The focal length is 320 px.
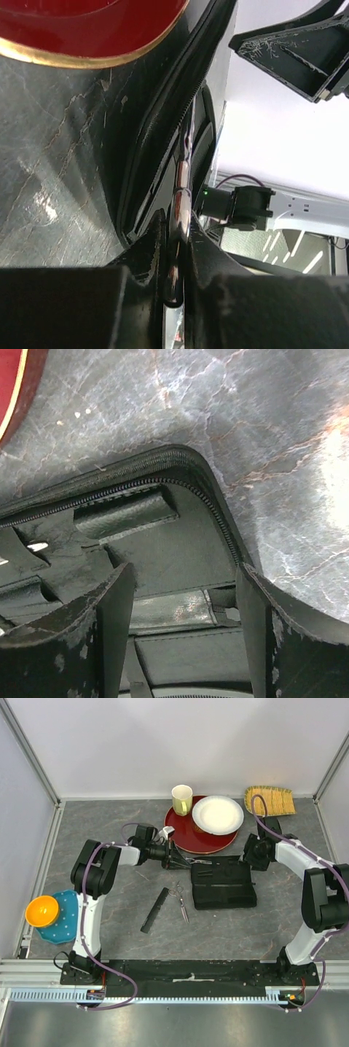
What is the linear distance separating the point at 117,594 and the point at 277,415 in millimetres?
108

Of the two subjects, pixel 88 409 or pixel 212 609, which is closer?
pixel 88 409

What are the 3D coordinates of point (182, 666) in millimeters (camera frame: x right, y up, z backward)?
(6, -102, -224)

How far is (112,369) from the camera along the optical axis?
16.2cm

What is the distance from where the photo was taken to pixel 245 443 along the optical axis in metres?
0.157

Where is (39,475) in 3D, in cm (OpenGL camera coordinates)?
(-8.6, 3.1, -20.5)

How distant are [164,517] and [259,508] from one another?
0.051 m

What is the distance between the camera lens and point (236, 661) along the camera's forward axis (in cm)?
20.8

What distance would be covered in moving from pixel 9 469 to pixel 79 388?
78 millimetres

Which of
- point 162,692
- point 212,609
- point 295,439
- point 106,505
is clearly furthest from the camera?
point 162,692

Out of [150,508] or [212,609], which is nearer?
[150,508]

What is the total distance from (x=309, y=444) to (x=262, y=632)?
9.4cm

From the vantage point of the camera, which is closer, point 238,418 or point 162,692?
point 238,418

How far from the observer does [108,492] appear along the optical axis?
164mm

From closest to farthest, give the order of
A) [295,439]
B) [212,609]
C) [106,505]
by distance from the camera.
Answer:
[295,439]
[106,505]
[212,609]

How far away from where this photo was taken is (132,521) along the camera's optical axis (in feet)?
0.561

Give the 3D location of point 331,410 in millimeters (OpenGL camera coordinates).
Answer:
(71, 51, -138)

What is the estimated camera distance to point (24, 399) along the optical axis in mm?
168

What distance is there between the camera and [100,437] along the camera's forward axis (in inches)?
7.10

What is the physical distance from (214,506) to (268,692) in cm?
9.2

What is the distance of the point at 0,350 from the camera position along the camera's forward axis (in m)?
0.171

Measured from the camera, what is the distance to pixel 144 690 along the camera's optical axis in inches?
9.55

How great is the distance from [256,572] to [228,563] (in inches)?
2.02
